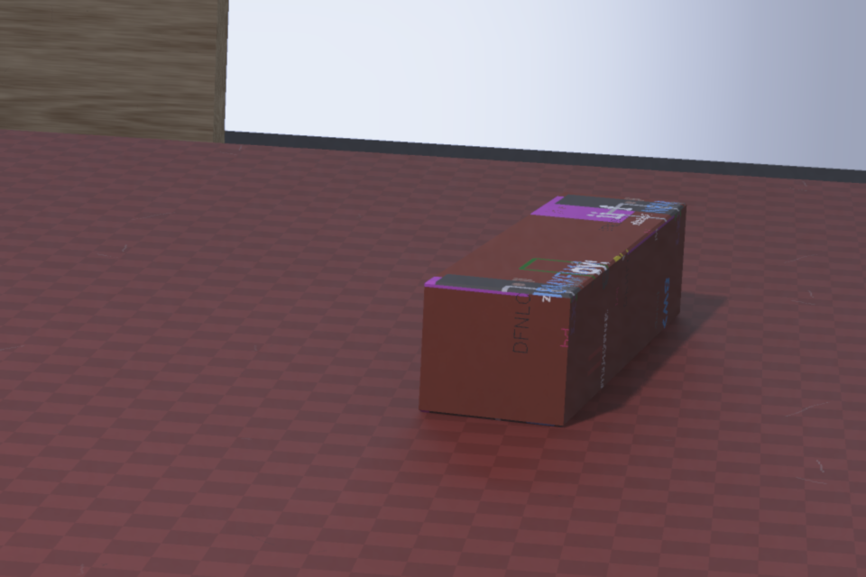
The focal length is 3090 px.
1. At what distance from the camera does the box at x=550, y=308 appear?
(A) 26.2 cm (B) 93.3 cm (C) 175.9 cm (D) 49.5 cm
B
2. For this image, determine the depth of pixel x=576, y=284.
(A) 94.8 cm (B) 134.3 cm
A
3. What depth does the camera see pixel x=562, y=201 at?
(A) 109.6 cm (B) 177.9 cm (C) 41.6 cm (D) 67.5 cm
A
